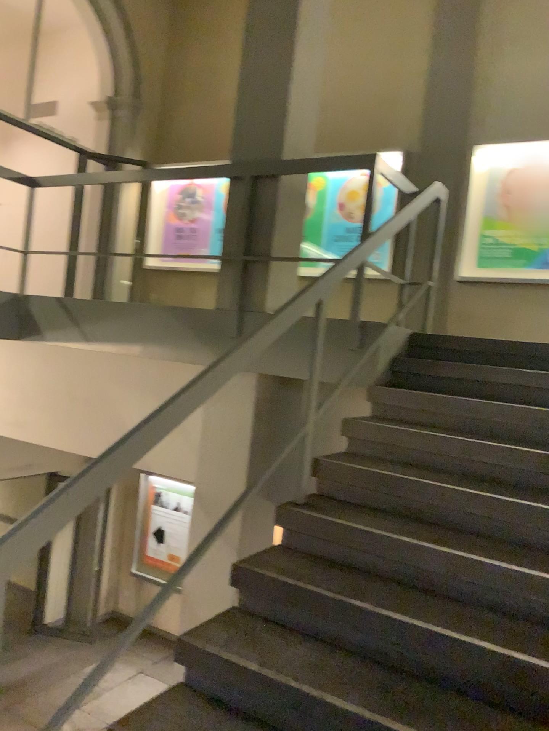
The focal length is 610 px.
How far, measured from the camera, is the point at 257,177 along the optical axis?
3.63 metres

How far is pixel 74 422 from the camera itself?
4.78 meters

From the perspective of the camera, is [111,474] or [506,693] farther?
[506,693]

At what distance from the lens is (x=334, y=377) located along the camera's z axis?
3.29m

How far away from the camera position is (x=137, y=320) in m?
4.13

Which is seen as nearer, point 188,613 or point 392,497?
point 392,497

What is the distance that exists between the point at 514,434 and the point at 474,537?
64 cm

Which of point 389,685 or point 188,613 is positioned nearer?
point 389,685

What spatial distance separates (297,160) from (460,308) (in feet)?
4.41

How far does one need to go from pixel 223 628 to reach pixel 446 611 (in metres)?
0.73

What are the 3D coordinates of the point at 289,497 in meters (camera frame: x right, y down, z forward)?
(0.09, 0.86, 3.77)

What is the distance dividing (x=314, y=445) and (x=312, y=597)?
1.70m

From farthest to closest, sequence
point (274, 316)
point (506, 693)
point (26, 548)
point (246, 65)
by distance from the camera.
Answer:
point (246, 65) > point (274, 316) > point (506, 693) > point (26, 548)

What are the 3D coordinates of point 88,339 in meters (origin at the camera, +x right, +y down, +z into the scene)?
(-1.28, -0.12, 4.22)

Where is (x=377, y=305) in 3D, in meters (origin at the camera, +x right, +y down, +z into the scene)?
(0.60, -0.30, 3.49)

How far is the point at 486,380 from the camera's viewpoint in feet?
10.3

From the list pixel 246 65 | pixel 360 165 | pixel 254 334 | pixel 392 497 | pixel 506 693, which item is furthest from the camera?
pixel 246 65

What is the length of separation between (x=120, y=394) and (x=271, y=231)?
174cm

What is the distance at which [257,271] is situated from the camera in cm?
374

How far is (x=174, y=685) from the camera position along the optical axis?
185 cm

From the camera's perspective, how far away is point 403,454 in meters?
2.74

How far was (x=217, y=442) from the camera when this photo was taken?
377cm

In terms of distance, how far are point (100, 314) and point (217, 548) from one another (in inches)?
72.9
